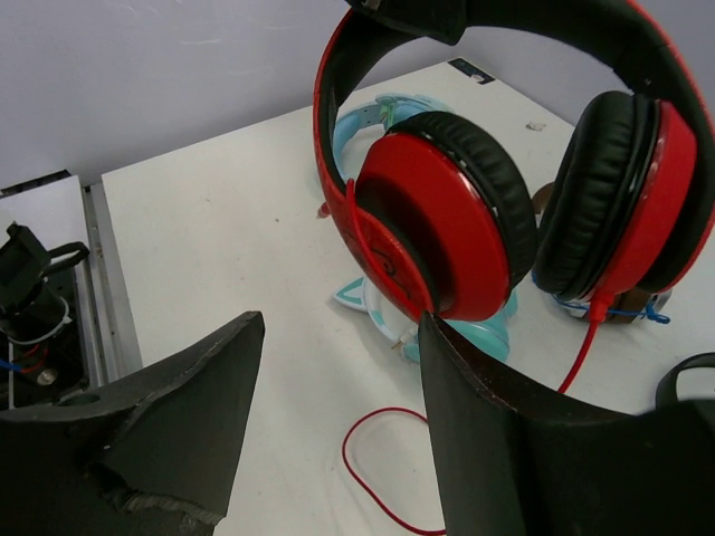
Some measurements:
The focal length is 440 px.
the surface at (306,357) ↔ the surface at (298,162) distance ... 0.341 m.
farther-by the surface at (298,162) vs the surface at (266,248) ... 0.111 m.
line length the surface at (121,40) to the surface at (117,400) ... 0.704 m.
